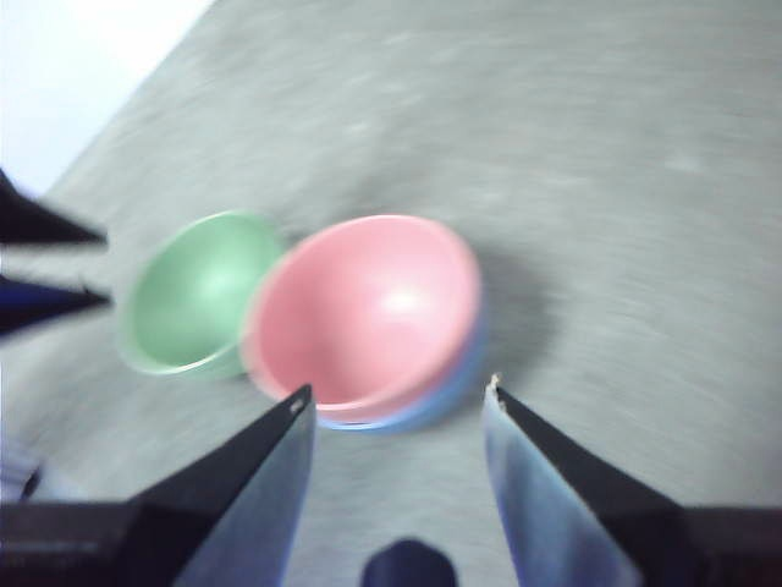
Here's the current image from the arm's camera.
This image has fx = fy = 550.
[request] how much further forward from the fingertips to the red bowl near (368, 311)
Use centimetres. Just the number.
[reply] 26.5
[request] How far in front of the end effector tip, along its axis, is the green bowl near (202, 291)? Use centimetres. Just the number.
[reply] 35.2
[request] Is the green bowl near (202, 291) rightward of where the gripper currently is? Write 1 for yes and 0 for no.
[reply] 0
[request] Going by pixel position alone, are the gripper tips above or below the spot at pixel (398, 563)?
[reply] above
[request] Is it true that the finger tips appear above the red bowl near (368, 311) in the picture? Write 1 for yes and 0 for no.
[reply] 0
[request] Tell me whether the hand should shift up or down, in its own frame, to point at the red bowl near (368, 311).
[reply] down
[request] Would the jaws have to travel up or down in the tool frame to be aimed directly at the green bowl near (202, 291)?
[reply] down
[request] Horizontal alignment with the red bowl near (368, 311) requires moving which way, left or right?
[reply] left
